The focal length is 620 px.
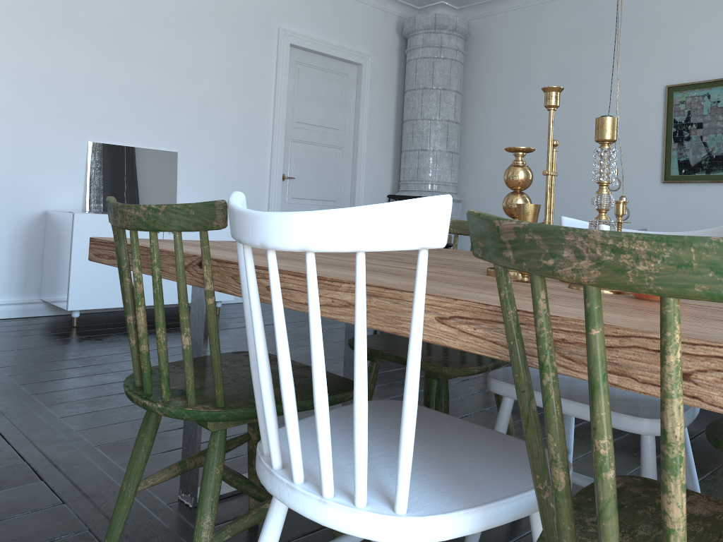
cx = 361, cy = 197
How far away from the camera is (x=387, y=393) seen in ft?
9.38

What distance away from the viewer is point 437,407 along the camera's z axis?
5.30 ft

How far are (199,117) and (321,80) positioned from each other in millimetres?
1426

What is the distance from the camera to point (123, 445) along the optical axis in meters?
2.08

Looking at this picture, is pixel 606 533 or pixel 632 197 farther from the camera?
pixel 632 197

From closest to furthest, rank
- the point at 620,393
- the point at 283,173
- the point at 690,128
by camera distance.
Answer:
the point at 620,393, the point at 690,128, the point at 283,173

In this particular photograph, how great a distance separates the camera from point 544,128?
5993 millimetres

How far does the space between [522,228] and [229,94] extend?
16.2ft

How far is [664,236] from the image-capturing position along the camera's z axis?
1.62 feet

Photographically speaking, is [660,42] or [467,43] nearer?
[660,42]

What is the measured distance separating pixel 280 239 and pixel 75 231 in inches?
140

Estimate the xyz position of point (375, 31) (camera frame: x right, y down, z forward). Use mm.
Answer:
(151, -1728, 6487)

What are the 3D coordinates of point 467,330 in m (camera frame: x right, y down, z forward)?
(0.13, 0.16, 0.75)

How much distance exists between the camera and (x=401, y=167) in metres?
6.53

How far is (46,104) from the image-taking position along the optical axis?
169 inches

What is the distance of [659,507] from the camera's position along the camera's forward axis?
0.84 meters

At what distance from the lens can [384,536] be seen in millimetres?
773

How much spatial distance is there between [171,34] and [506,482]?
469 cm

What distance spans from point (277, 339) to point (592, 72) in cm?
549

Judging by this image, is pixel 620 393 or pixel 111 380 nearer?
pixel 620 393

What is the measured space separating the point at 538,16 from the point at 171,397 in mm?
5766

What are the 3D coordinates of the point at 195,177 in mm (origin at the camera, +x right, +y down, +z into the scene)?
(-1356, -159, 5090)

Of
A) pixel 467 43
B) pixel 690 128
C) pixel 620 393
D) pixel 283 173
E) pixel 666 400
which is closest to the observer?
pixel 666 400
